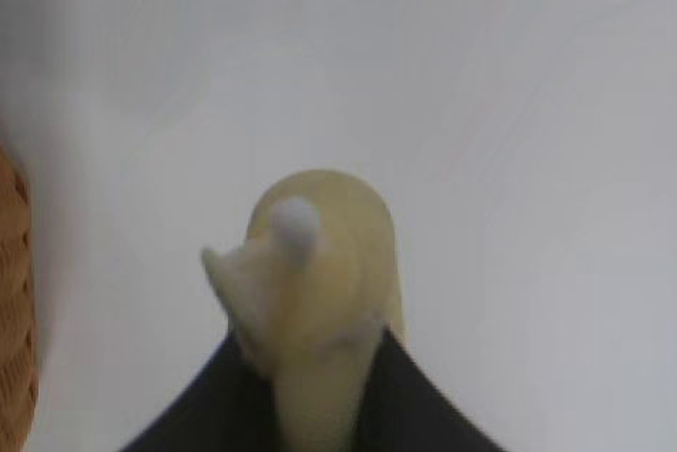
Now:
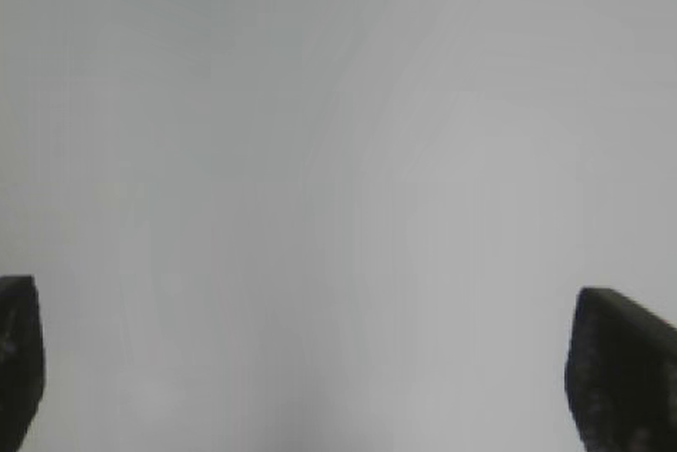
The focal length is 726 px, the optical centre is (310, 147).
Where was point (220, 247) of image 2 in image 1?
hidden
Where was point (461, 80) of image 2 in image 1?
[606, 236]
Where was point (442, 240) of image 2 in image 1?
[589, 396]
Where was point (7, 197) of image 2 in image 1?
[180, 324]
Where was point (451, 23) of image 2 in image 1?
[596, 182]
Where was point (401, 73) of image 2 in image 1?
[547, 227]
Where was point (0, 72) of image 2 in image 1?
[187, 212]
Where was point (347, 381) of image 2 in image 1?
out of view
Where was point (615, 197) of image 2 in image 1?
out of view
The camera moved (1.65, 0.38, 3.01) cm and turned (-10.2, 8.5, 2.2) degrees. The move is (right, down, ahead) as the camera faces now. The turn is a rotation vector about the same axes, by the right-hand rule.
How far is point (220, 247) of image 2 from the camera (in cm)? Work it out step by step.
In image 1: hidden, so can't triangulate
Depth by eye ≈ 30.2 cm
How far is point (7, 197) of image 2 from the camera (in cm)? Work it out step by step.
In image 1: (180, 324)
Lens distortion: small
Corrected for the turn = (180, 324) rotated by (10.2, -8.5, -2.2) degrees = (75, 202)
Parallax in x = 75 - 7 = 68 px
Pixels from centre = 75 - 310 = -235 px
Depth = (focal length × move right - pixels from centre × move ahead) / parallax = (726 × 1.65 - (-235) × 3.01) / 68 = (1197.9 - (-707.35)) / 68 = 1905.25 / 68 = 28.0 cm
